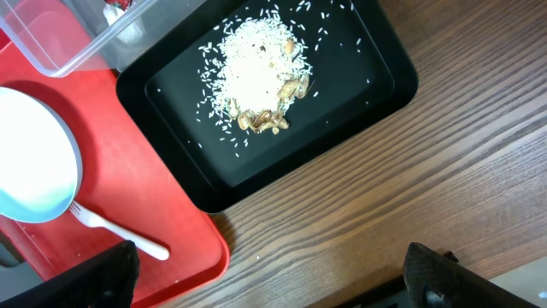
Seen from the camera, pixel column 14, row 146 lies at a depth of 14.6 in.
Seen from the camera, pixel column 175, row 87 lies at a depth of 12.8 in.
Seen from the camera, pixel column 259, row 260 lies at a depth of 14.8 in.
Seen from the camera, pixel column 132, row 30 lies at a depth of 9.5 in.
